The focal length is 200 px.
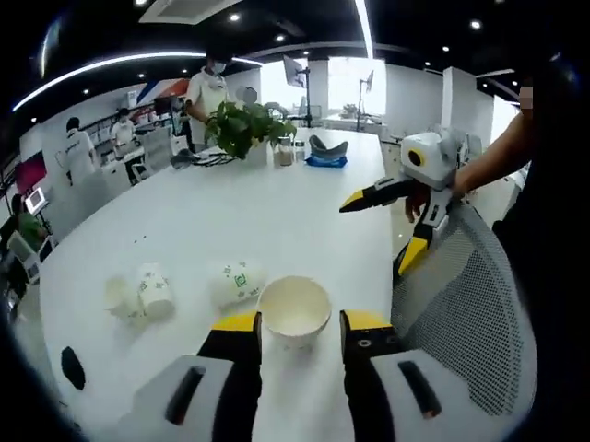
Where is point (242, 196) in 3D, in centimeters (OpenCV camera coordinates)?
(-17.5, -7.5, 59.0)

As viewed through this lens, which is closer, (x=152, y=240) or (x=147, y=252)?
(x=147, y=252)

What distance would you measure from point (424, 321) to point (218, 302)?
316 mm

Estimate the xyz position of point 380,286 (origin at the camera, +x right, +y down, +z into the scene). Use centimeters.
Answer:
(14.1, 11.5, 30.4)

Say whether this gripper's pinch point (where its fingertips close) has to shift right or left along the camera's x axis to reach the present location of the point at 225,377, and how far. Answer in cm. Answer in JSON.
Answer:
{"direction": "left", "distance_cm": 2.2}

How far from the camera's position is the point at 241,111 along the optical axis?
689mm

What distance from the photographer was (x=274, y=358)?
0.210 meters

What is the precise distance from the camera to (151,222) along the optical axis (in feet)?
1.576

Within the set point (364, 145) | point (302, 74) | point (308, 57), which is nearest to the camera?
point (364, 145)

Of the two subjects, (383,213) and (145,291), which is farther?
(383,213)

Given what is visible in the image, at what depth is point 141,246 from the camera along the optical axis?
0.389 m

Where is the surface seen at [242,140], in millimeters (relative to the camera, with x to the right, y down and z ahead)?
(-227, -325, 722)

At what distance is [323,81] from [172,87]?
4.411 metres

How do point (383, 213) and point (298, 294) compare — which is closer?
point (298, 294)

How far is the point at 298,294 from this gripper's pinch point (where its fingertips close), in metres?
0.088

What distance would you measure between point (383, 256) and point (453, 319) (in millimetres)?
202

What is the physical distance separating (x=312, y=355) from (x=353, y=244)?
0.807ft

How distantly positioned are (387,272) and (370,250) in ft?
0.217

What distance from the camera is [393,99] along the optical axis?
13.205 feet

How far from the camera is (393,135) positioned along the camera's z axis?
4.354m

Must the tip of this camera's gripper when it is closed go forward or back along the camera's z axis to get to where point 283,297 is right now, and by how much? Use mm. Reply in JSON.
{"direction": "forward", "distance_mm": 79}

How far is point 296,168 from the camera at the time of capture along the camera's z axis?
0.790 metres

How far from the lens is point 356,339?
0.078 m

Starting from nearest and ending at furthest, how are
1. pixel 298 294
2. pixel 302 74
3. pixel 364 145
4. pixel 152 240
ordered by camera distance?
pixel 298 294
pixel 152 240
pixel 364 145
pixel 302 74

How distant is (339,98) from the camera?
15.228 feet

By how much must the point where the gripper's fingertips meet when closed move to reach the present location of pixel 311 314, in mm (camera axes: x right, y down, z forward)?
(16, 51, 69)

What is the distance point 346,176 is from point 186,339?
70.2 cm
